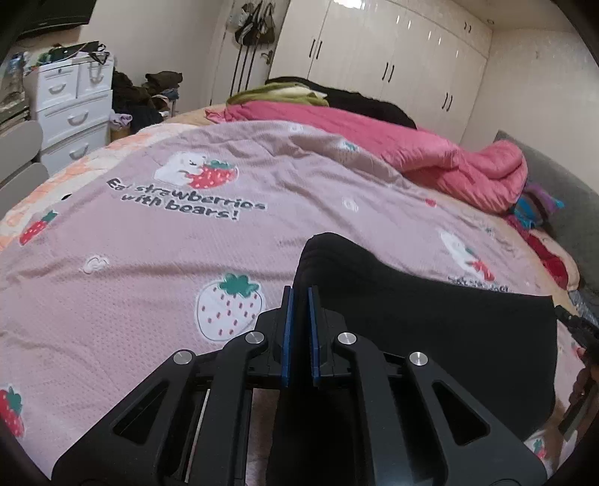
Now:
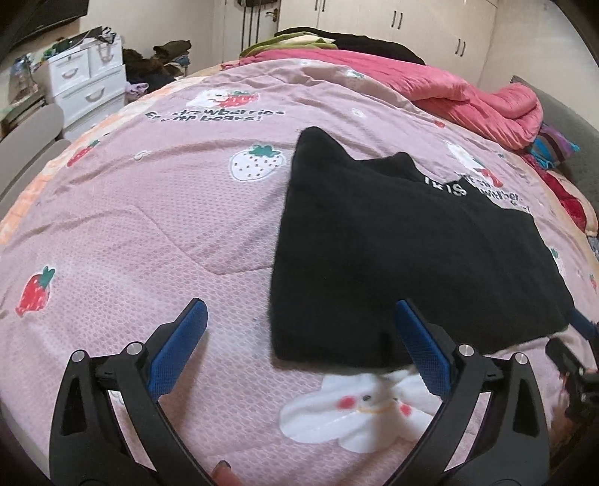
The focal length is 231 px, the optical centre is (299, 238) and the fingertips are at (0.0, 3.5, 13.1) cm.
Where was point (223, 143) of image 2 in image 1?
[188, 268]
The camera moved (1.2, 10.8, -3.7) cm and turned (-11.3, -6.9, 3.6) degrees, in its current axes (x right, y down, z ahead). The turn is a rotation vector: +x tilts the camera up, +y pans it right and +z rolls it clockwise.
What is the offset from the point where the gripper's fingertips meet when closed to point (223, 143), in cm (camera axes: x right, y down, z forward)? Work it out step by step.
Same point in image 1: (188, 268)
Lens distortion: too large to triangulate
Estimated depth ≈ 25.4 cm
Right of the camera ≈ -9.2 cm
Down from the camera ≈ -11.6 cm
From the fingertips = (right, down, depth) − fingertips = (-9.2, -11.6, 25.4) − (0.0, 3.5, 13.1) = (-9.2, -15.1, 12.3) cm
Would closing now pinch that exact spot? no
